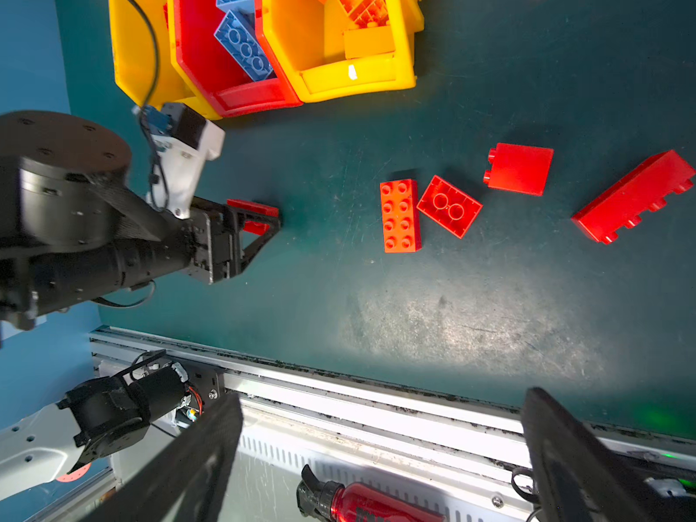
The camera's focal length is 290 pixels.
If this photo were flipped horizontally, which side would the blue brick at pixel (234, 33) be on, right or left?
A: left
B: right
B

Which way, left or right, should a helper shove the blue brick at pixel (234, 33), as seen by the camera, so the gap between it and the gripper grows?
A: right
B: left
B

